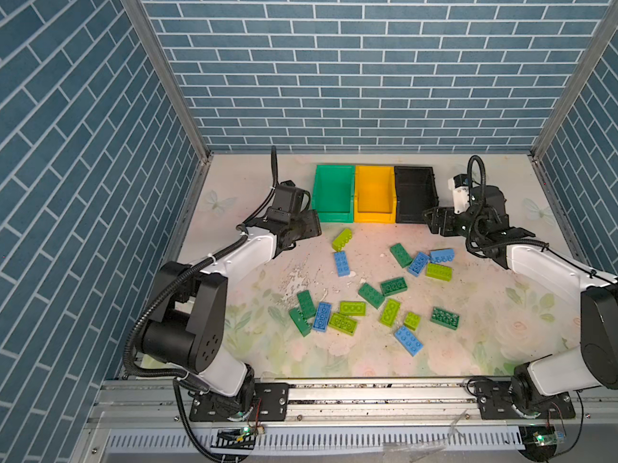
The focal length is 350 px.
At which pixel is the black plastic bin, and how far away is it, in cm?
(422, 207), 90.5 cm
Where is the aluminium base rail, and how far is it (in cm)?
(382, 423), 73.2 cm
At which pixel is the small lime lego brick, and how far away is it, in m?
(412, 320), 0.853 m
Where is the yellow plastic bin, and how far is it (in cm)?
(375, 184), 112.9 cm
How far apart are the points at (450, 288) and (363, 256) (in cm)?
24.9
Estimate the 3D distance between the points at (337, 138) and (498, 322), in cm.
74.8
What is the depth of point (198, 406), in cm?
74.4
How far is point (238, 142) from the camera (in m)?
1.24
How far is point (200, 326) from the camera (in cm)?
44.8
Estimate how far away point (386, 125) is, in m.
1.18
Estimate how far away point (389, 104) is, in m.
1.11
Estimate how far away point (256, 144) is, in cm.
124.8
